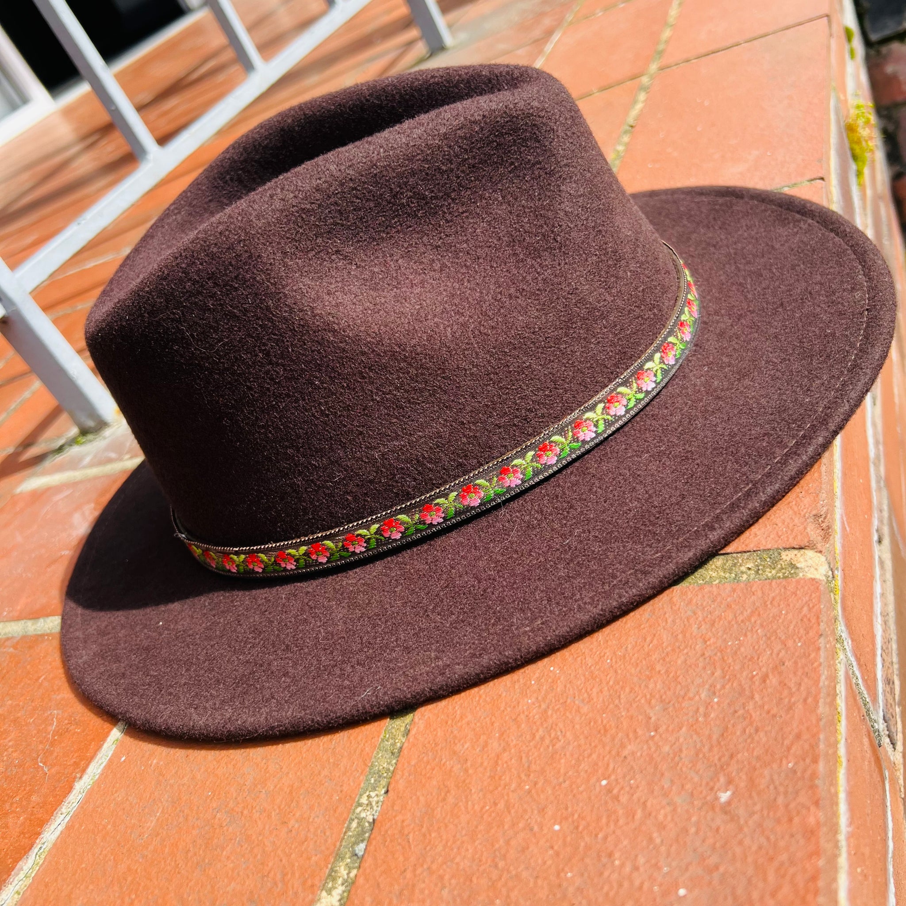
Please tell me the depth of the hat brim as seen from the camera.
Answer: That's 47.2 cm.
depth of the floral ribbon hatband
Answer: The camera is 48.5 cm from the floral ribbon hatband.
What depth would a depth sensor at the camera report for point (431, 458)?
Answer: 48.1 cm from the camera.
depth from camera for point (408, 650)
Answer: About 46.0 cm from the camera.
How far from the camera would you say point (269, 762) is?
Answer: It's 46.0 cm away.
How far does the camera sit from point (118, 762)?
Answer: It's roughly 49.3 cm from the lens.
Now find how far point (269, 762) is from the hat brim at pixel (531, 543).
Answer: I get 12.1 cm.
